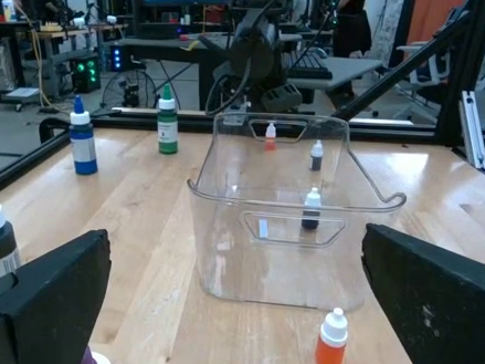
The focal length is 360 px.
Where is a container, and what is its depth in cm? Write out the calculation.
Pixel: (270, 262)
Opposite edges: (192, 199), (393, 220)
Apparent size = sqrt((393 - 192)^2 + (220 - 199)^2) = 202 px
Physical size ≈ 14.2 cm
Distance from the camera = focal length * physical size / apparent size = 360 * 14.2 / 202 = 25.3 cm
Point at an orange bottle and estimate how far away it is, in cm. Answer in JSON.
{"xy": [334, 328], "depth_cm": 23.3}
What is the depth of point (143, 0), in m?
1.137
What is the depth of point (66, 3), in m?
3.813
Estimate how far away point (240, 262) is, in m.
0.283
